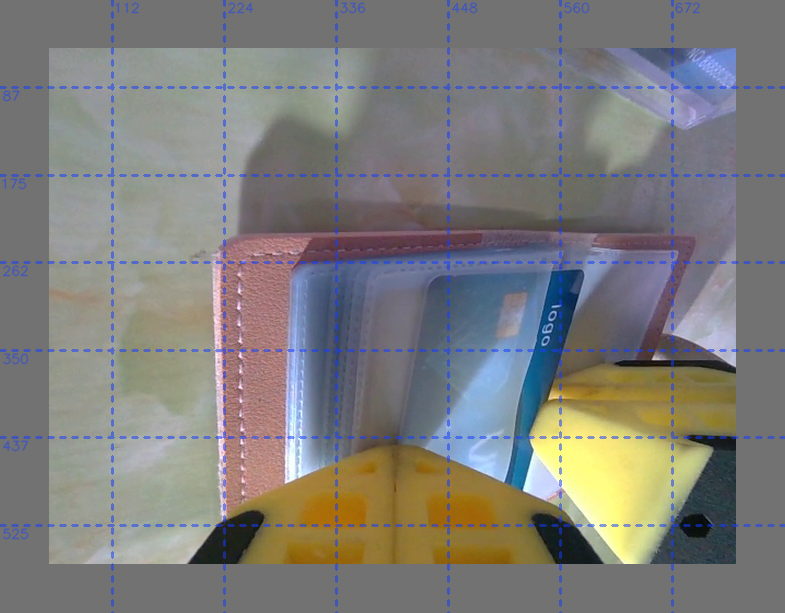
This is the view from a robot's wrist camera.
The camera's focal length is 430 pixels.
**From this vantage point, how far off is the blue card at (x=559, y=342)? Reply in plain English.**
The camera sees the blue card at (x=559, y=342) at a depth of 11.5cm.

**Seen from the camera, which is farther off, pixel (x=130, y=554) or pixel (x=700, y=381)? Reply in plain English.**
Between pixel (x=130, y=554) and pixel (x=700, y=381), the one lying at greater depth is pixel (x=700, y=381).

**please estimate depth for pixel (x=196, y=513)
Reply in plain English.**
The distance from the camera to pixel (x=196, y=513) comes out to 8.6cm.

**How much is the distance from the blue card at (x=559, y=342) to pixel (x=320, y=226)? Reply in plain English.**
A string stretched from the blue card at (x=559, y=342) to pixel (x=320, y=226) would measure 7.2cm.

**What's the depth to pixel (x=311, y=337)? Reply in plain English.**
Looking through the camera, pixel (x=311, y=337) is about 7.6cm away.

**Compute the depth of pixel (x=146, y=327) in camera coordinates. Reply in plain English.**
Pixel (x=146, y=327) appears at a camera distance of 6.9cm.

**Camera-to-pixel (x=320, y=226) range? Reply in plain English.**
From where the picture was taken, pixel (x=320, y=226) is about 8.0cm away.

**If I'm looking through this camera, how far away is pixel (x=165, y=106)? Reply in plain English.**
From the viewpoint of this photo, pixel (x=165, y=106) is 6.1cm away.

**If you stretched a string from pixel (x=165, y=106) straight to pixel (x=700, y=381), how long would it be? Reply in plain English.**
Pixel (x=700, y=381) lies at a distance from pixel (x=165, y=106) of about 15.1cm.

